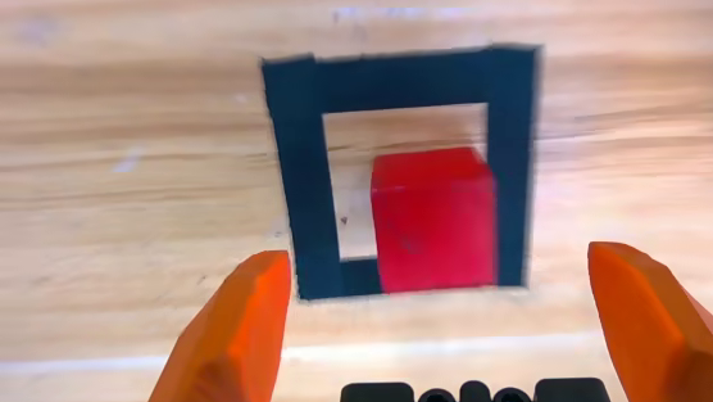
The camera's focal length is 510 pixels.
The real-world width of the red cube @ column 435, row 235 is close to 4 cm.
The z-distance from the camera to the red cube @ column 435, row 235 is 17 cm.
